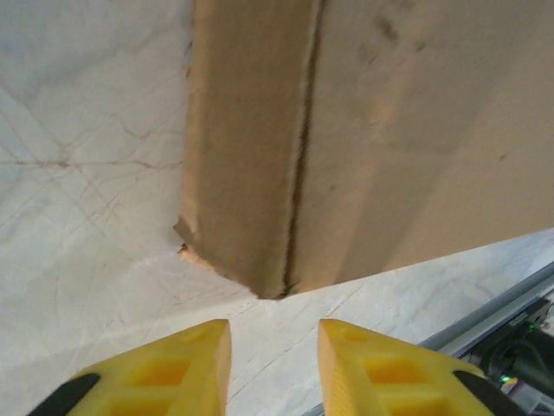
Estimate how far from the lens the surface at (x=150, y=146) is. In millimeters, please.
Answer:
Roughly 103 mm from the viewpoint.
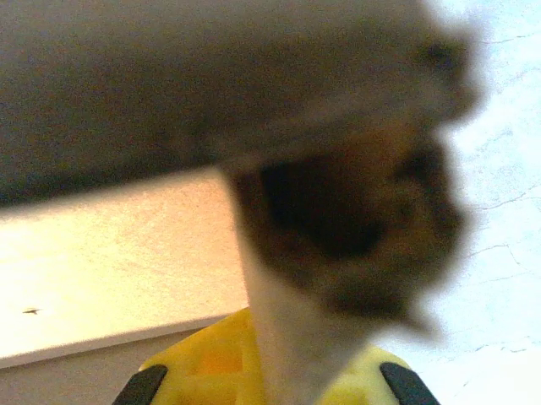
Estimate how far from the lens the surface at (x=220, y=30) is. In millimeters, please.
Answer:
Roughly 140 mm from the viewpoint.
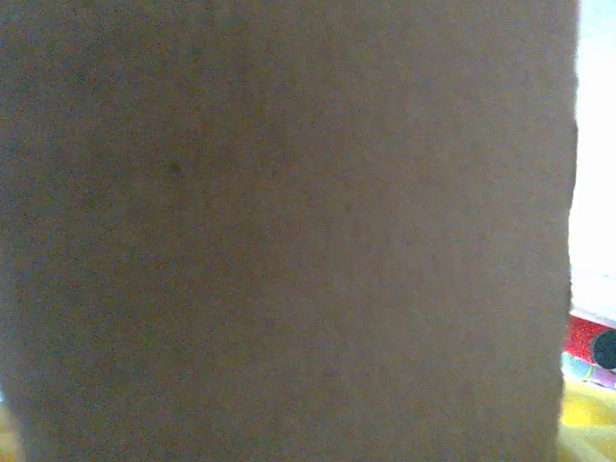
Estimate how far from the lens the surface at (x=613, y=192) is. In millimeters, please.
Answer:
Roughly 148 mm from the viewpoint.
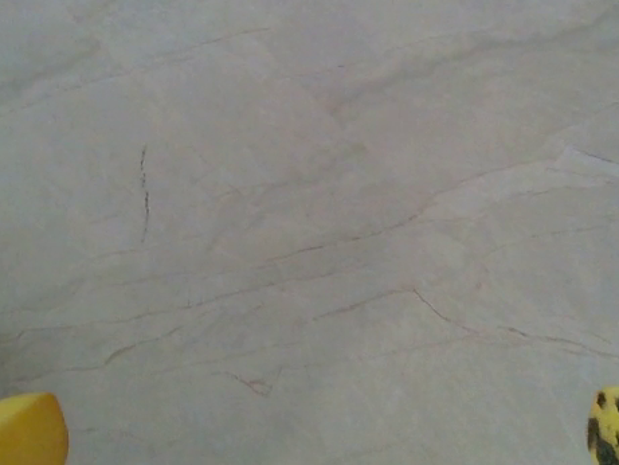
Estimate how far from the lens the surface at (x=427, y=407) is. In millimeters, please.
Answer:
Roughly 177 mm from the viewpoint.
